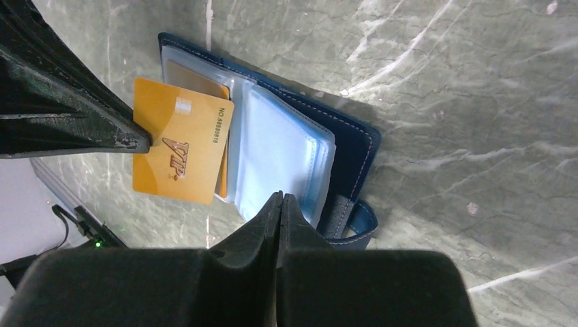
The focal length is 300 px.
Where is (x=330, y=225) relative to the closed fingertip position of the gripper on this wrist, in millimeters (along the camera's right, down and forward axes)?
(25, 16, 12)

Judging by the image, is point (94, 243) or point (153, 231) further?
point (94, 243)

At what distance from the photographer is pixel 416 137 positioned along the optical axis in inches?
4.95

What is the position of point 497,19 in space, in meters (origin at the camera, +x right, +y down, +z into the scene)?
(0.066, -0.046, 0.095)

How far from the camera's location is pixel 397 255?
0.03 metres

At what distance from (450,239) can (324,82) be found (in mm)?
94

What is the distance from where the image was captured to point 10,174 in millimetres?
597

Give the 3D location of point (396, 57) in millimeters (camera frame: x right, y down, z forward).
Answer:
(41, -42, 118)

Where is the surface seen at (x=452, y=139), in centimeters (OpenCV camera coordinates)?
(6.3, -0.9, 11.8)

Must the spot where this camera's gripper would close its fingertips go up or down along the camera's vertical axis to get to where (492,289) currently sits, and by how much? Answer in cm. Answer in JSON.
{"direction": "down", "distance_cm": 3.9}

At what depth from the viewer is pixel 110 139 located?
17.0cm

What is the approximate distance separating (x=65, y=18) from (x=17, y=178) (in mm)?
529

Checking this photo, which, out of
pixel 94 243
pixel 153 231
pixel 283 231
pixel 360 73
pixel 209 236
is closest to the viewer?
pixel 283 231

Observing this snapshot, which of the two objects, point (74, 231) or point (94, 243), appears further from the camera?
point (74, 231)

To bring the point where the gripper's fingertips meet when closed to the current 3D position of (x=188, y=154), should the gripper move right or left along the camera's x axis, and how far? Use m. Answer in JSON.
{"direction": "left", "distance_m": 0.061}

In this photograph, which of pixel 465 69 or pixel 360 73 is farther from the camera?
pixel 360 73

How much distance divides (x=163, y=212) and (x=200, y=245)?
0.192 ft

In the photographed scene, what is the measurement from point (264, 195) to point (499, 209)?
11.7 centimetres

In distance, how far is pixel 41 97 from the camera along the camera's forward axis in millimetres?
150

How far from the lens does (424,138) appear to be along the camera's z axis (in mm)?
124

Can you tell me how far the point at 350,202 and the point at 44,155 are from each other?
0.559 feet

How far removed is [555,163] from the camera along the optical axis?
0.331 ft

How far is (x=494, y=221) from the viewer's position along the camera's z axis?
0.12 meters

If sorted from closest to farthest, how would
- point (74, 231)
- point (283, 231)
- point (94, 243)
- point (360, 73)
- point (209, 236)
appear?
point (283, 231) → point (360, 73) → point (209, 236) → point (94, 243) → point (74, 231)

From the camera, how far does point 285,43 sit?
5.69 inches

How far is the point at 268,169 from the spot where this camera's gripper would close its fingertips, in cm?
2.5

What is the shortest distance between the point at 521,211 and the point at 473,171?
23 mm
